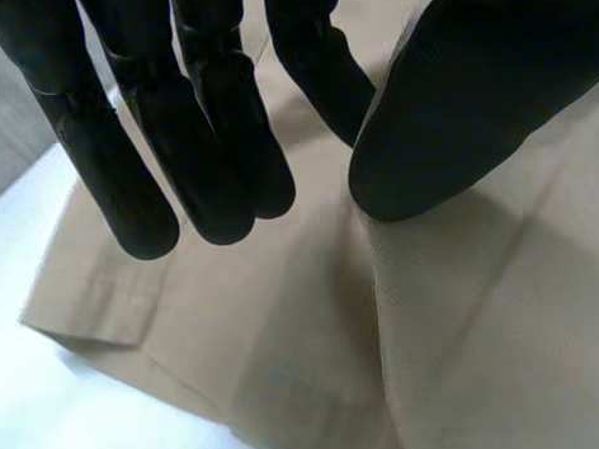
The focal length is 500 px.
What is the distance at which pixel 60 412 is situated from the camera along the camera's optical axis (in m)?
0.282

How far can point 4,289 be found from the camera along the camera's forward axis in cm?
42.6

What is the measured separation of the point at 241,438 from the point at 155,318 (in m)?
0.104

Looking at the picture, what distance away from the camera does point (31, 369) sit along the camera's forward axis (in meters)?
0.326

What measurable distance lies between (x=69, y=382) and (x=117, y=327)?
46 mm

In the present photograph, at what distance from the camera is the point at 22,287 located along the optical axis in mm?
413

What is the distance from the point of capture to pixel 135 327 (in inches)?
11.53

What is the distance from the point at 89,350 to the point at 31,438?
0.058 meters

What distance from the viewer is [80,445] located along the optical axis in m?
0.256

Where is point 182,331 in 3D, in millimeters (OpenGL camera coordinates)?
(-66, -60, -275)

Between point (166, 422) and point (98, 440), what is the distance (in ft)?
0.147

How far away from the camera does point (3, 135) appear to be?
616 millimetres

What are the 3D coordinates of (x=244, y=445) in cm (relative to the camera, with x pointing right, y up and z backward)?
(-2.4, -9.8, -21.4)

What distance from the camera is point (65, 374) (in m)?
0.304
